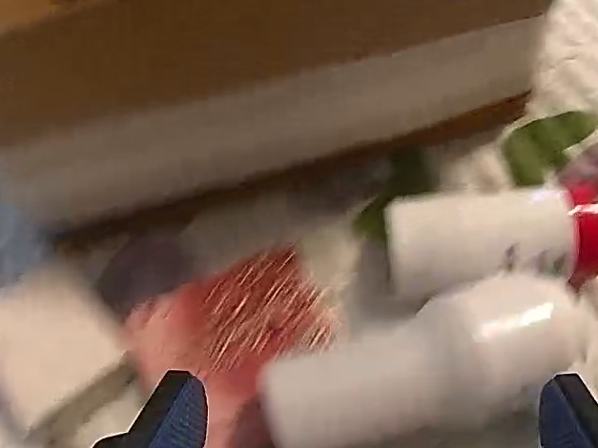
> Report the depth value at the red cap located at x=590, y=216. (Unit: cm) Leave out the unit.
19.5
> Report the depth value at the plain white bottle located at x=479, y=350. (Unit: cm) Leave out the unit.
17.0
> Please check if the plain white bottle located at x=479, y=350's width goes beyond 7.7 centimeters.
No.
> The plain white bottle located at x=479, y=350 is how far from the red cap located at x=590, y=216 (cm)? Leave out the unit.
6.5
